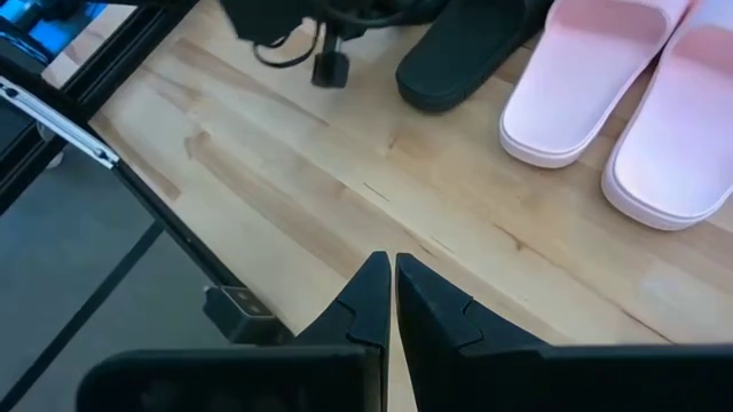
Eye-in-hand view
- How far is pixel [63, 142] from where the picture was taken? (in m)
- Roughly 0.536 m.
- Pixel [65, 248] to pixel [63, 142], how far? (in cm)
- Best guess: 151.9 cm.
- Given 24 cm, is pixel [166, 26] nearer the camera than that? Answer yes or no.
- No.
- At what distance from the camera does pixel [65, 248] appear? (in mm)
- Its depth is about 1697 mm.
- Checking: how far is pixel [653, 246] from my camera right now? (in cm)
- That's 28.6 cm.
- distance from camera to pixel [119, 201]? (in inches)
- That's 67.2 in.
